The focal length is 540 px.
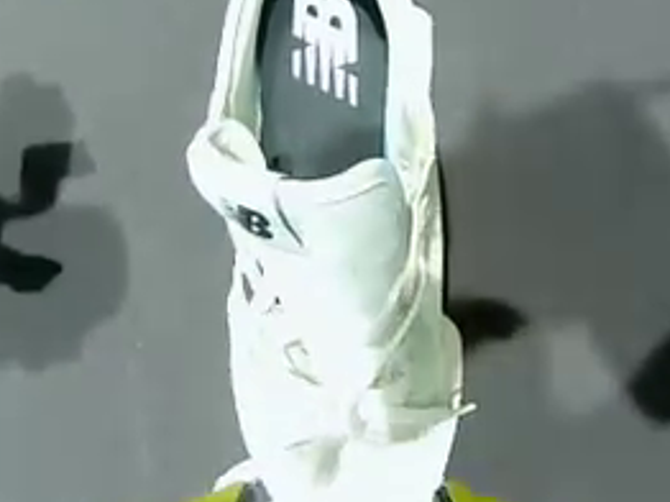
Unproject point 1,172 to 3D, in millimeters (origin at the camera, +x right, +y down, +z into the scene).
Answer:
(-223, -55, 309)

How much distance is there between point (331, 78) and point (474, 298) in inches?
5.10

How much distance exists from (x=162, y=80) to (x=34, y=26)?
123 mm

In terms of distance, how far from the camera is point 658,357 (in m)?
0.25

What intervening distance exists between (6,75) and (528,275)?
0.36 metres

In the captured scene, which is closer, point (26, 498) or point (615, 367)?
point (615, 367)

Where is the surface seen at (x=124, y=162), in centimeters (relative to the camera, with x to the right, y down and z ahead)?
(-12.3, -5.3, 29.7)

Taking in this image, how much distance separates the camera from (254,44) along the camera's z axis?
8.28 inches

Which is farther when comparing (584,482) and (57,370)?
(57,370)

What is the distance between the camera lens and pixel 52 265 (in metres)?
0.30

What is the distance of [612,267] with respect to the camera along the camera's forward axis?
259 millimetres

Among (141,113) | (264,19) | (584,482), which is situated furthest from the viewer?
(141,113)

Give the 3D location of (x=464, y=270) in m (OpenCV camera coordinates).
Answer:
(0.065, 0.009, 0.269)

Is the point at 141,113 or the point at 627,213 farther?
the point at 141,113

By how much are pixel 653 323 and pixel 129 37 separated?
1.140ft

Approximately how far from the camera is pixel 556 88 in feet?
0.87

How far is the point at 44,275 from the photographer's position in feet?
0.99

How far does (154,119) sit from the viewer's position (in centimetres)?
29.5

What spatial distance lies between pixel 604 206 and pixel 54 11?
36.6 centimetres

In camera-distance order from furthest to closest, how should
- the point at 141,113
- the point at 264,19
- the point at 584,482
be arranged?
1. the point at 141,113
2. the point at 584,482
3. the point at 264,19

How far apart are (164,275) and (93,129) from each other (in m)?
0.10

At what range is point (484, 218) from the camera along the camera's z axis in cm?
26.9

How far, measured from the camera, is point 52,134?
305 millimetres
